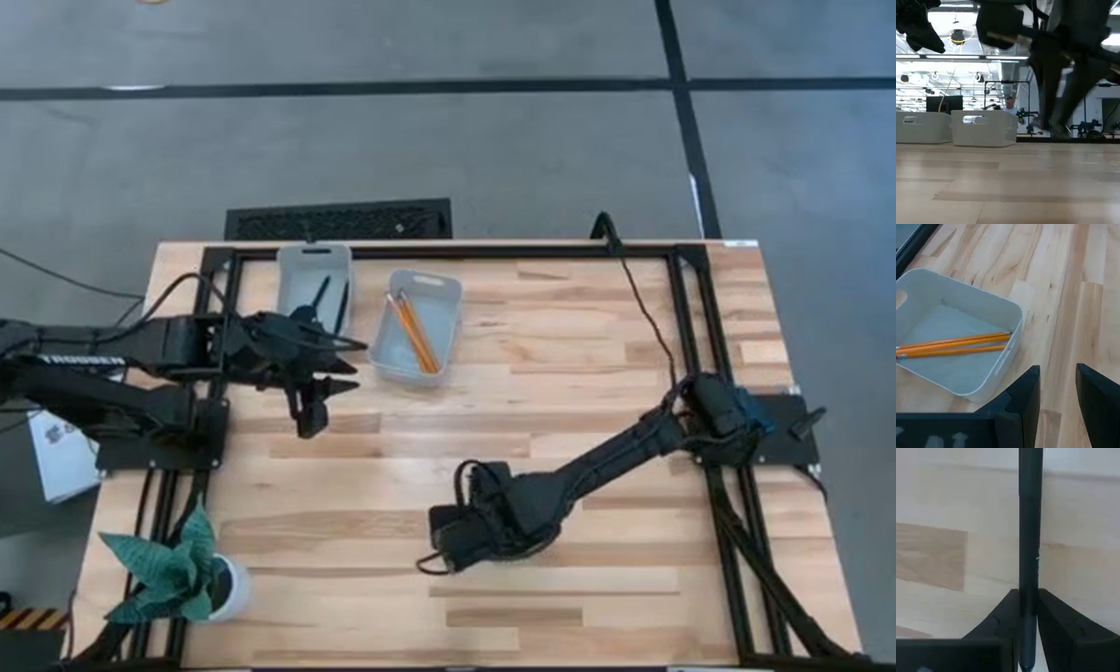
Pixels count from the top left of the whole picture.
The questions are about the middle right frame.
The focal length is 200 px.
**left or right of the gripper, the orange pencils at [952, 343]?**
Confirmed: left.

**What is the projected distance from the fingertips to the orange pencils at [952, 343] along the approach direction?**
Roughly 17.5 cm ahead of the tips.

